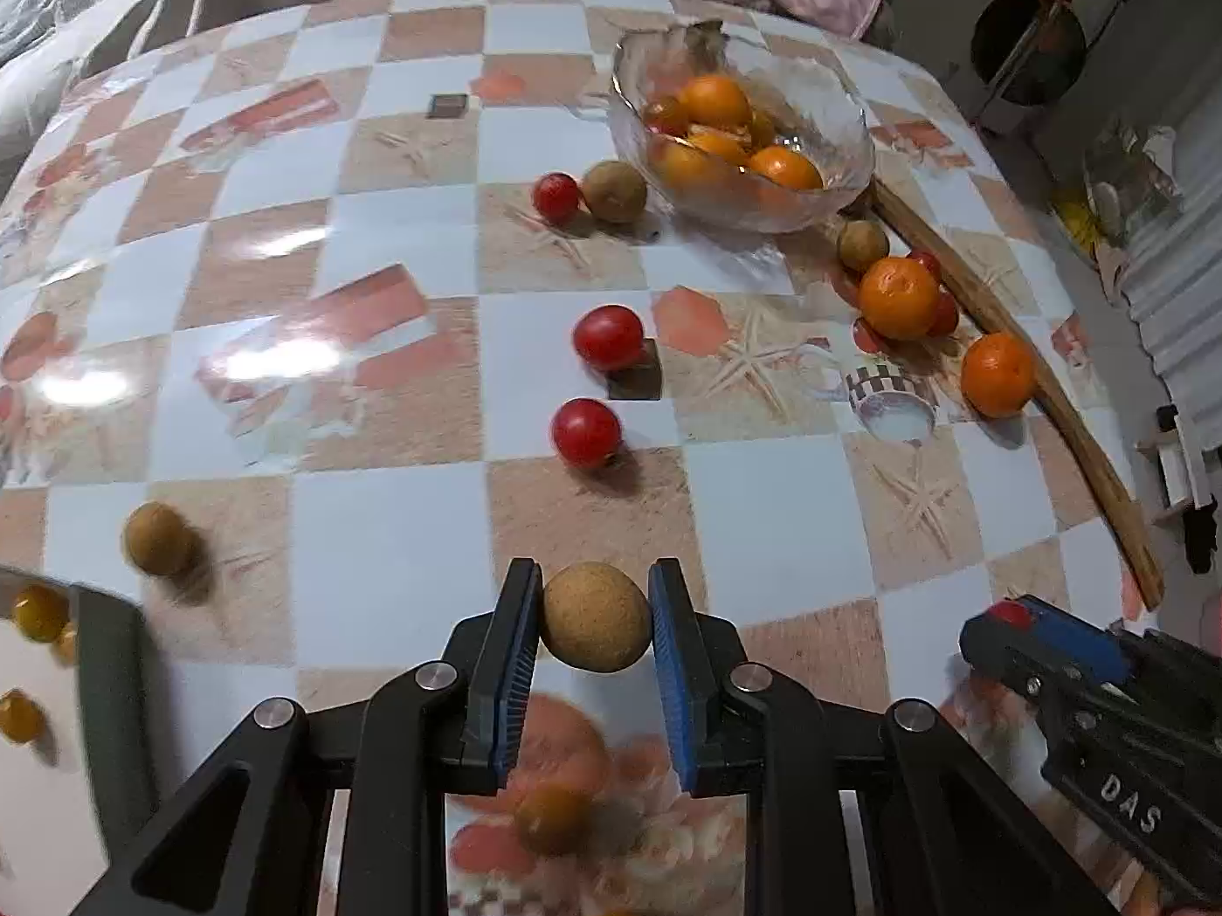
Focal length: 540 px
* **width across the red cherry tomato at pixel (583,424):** 0.8 inches
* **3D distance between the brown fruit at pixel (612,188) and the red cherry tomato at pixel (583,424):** 4.0 inches
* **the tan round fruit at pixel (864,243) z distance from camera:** 8.2 inches
